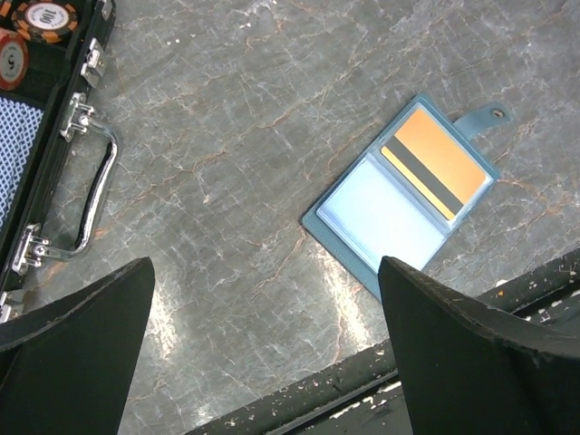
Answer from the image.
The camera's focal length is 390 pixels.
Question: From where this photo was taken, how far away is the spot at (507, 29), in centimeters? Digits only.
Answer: 37.6

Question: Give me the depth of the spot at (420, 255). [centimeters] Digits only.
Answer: 32.4

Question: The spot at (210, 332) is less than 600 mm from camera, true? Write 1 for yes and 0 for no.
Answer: 1

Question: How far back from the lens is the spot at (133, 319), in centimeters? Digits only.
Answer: 12.3

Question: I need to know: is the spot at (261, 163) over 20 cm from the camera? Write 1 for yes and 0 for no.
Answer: 1

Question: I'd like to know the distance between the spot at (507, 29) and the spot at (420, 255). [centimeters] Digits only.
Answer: 23.5

